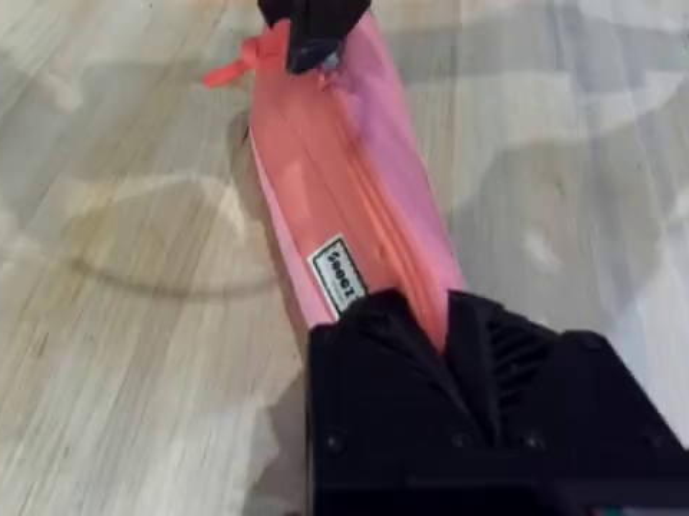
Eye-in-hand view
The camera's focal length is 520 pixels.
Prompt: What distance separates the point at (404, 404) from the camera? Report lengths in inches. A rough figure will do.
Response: 5 in from the camera.

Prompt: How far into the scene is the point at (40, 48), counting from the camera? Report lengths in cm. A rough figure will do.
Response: It's 33 cm away.

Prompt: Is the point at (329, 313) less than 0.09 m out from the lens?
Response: Nope

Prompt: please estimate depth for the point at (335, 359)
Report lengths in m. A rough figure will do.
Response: Depth: 0.15 m.

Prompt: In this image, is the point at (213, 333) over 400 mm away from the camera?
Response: Nope

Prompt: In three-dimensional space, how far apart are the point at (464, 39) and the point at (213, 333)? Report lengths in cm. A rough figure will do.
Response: Roughly 33 cm.

